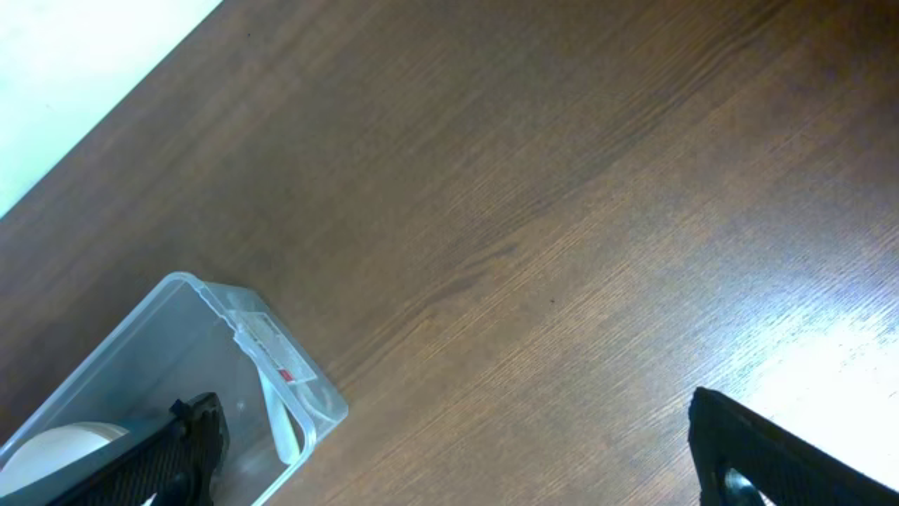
Relative to the jaws, the side-to-side position of the container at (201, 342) is 251 mm left.
The axial distance from the jaws to the container is 308 mm.
